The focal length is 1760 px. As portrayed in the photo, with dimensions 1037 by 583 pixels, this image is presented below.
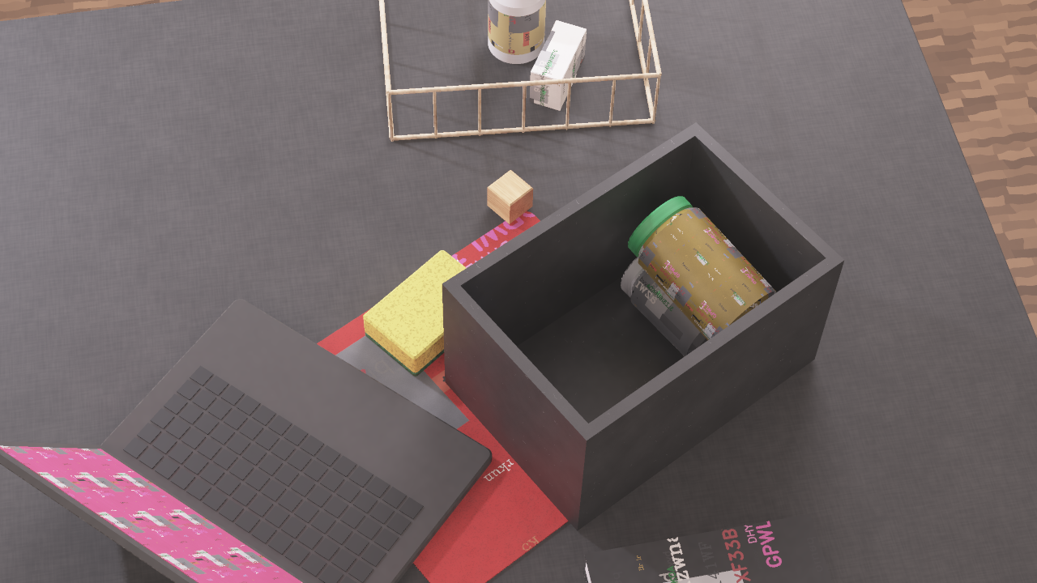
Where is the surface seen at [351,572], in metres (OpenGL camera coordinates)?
(-0.149, -0.251, -1.568)

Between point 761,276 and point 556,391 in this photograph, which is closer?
point 556,391

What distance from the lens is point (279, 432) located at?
64.78 inches

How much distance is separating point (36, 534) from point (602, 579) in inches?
20.30

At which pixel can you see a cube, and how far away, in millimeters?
(509, 197), 1778 millimeters

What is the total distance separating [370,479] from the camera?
5.318 ft

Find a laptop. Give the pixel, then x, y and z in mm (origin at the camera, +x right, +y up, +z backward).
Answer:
(264,465), at (-235, -161, -1626)

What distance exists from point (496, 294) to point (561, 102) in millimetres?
347

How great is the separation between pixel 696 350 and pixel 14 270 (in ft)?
2.310

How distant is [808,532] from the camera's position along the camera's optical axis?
1.579 meters

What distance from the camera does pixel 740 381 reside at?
1.619m

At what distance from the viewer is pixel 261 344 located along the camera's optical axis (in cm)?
170.0

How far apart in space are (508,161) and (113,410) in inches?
19.00

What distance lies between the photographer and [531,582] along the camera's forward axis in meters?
1.581

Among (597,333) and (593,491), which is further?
(597,333)

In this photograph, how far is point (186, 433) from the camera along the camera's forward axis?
1644mm

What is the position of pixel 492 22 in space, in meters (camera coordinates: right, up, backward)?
(-0.028, 0.289, -1.888)

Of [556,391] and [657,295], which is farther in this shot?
[657,295]

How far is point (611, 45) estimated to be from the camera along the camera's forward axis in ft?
6.363
